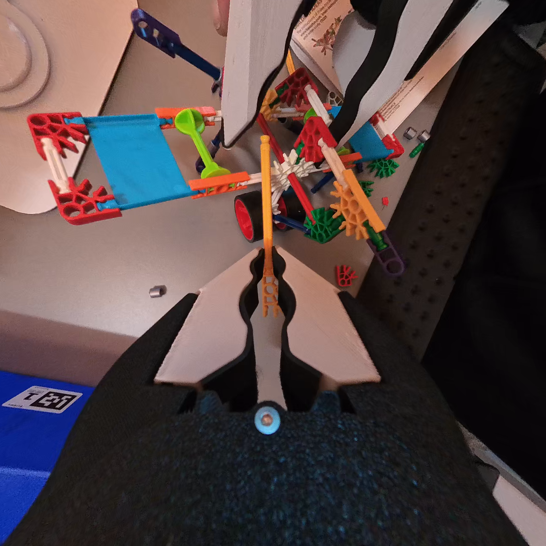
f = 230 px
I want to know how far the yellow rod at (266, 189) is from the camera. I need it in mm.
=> around 146 mm
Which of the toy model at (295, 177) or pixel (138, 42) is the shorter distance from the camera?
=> the toy model at (295, 177)
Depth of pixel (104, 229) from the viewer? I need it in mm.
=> around 217 mm
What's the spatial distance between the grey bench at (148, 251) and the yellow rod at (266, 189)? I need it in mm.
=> around 145 mm
